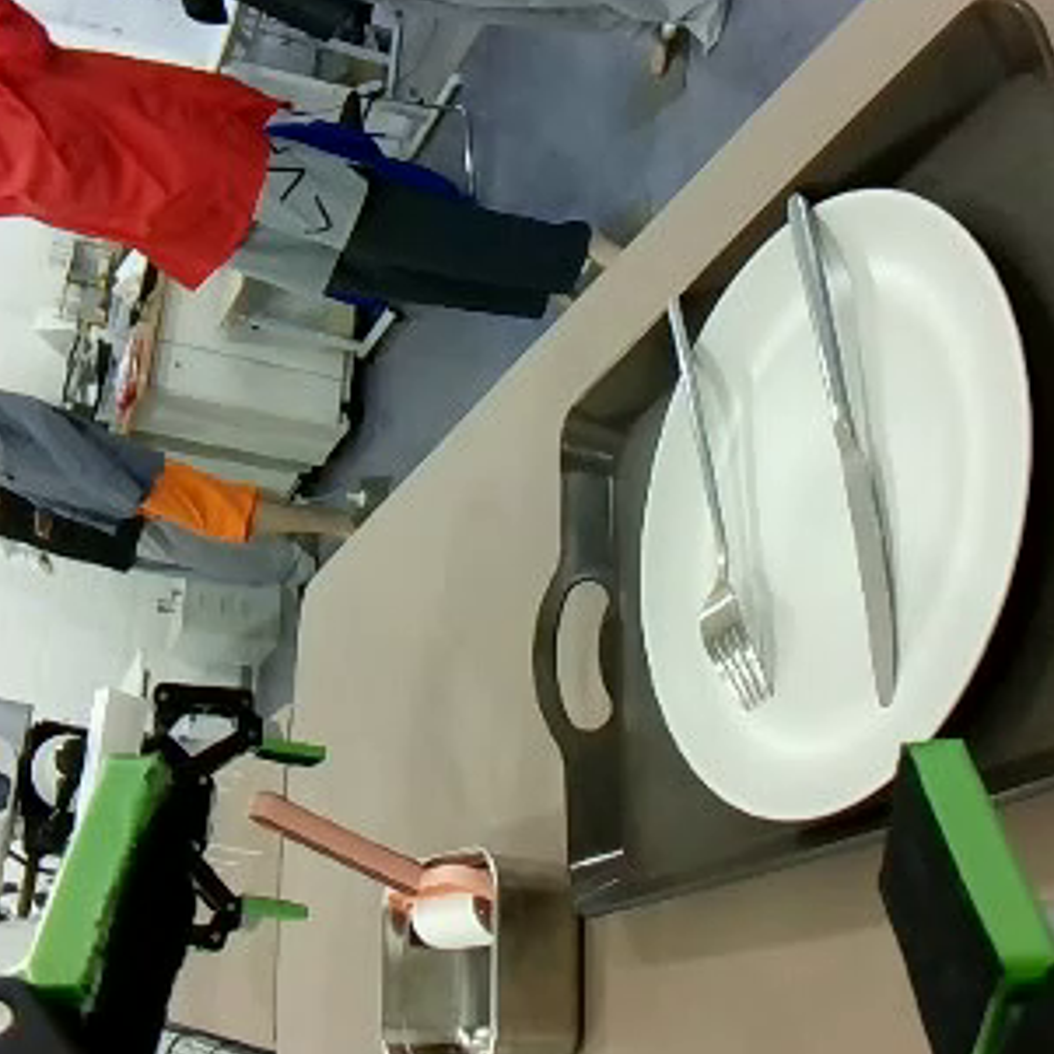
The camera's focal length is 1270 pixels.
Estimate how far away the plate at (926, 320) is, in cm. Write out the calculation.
Real span ≈ 25.2 cm
Opposite edges: (784, 817), (888, 192)
Apparent span = √((888 − 784)² + (817 − 192)²) = 634 px
Distance = focal length × real span / apparent span = 1270 × 25.2 / 634 = 50.5 cm
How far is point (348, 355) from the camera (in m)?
5.050
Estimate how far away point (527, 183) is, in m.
3.508
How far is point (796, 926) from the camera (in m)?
0.493
